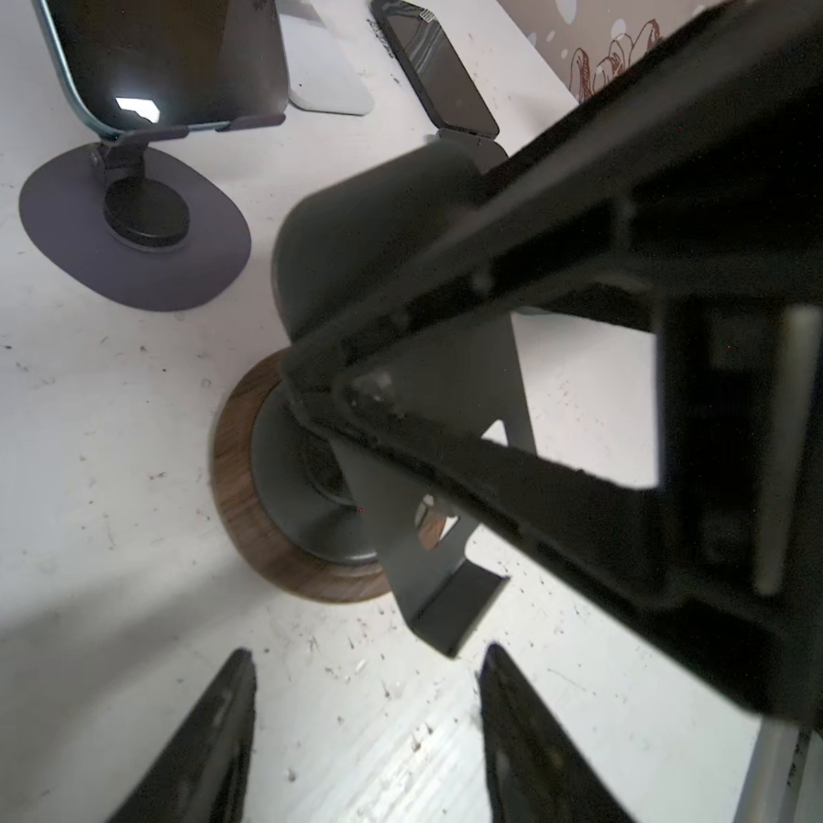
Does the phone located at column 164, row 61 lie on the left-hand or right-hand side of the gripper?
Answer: Pretty sure it's left.
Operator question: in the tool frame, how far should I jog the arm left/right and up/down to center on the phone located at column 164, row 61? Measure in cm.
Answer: Move the gripper 5.7cm left and 11.0cm up.
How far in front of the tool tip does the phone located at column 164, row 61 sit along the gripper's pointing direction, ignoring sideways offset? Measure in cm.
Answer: 9.6cm from the fingertips.
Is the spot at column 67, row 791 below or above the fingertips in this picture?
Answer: The spot at column 67, row 791 appears below the fingertips in the picture.
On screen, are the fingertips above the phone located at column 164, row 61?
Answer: No.
